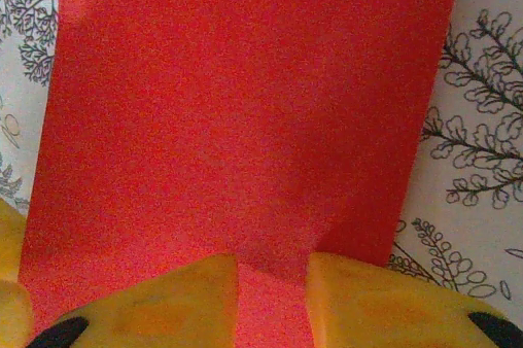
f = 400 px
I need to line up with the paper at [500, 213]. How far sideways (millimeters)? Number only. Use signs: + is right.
+40

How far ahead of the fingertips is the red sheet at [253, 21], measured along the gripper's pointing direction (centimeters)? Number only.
1.4

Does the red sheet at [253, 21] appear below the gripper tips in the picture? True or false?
False

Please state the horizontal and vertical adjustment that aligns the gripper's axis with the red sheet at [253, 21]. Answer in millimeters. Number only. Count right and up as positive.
-5, +55

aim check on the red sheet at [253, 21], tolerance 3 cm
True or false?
False

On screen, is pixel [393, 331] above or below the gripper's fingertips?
Below

